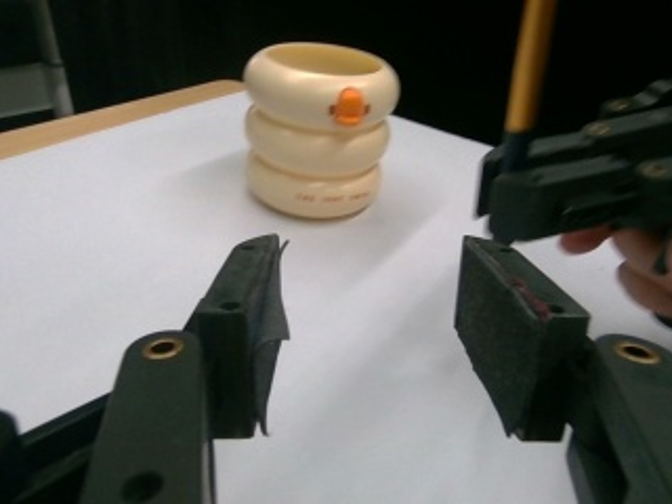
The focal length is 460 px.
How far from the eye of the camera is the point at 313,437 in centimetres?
19.0

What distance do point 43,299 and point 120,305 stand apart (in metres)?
0.040

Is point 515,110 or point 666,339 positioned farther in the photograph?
point 666,339

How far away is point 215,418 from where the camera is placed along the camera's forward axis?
0.247 ft

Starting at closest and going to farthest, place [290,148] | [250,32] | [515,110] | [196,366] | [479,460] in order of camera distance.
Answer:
[196,366] < [515,110] < [479,460] < [290,148] < [250,32]

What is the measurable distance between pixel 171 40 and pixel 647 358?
61.49 inches

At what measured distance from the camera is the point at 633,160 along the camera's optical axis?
0.163m

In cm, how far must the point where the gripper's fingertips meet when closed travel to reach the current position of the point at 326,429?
10.6

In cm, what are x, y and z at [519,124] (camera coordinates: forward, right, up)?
(13.5, 5.4, 3.7)

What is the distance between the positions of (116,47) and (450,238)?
1662 millimetres

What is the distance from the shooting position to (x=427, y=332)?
0.816 ft

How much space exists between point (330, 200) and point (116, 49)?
1.628 meters

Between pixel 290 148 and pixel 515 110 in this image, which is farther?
pixel 290 148

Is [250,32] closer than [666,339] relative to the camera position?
No

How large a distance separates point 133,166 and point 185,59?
1.149 meters

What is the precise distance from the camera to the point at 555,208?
142 millimetres

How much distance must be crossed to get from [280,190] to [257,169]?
0.97 inches

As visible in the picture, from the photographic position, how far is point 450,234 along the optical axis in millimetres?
333

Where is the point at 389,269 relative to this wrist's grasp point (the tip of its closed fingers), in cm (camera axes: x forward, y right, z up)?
(17.7, 2.7, -0.4)

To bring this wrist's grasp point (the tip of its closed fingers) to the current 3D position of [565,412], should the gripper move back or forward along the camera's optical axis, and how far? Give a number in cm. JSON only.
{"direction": "back", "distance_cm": 3.7}

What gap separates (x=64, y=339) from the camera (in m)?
0.215

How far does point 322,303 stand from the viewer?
25.8cm

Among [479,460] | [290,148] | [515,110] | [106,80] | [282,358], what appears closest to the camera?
[515,110]

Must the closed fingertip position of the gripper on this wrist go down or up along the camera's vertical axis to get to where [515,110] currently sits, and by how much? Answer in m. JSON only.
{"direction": "up", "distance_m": 0.049}

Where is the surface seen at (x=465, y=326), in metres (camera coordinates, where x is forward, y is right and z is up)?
(0.107, 0.030, -0.017)

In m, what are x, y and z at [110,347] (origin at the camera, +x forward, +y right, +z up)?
(0.214, -0.108, -0.046)

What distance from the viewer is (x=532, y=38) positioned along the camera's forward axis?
0.122m
